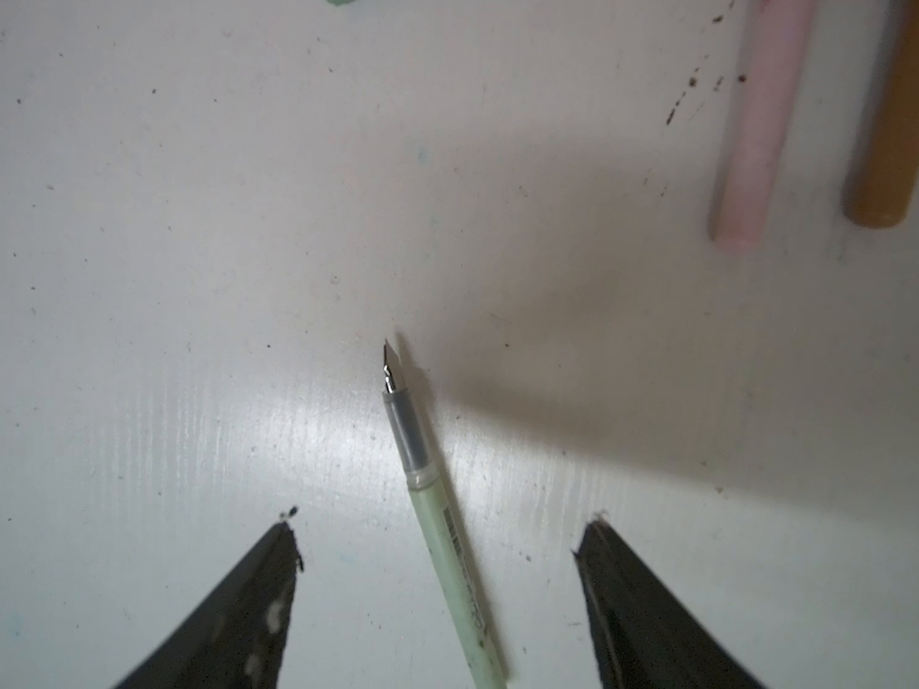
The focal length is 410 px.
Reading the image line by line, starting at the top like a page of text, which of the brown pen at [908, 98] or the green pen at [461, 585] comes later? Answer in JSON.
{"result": "the green pen"}

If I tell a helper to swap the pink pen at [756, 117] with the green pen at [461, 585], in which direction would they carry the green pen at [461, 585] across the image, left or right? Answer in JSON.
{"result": "right"}

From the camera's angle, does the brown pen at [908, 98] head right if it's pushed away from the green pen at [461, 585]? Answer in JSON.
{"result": "yes"}

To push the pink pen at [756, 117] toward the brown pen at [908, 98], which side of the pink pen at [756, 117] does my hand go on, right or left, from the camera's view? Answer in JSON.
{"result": "left"}

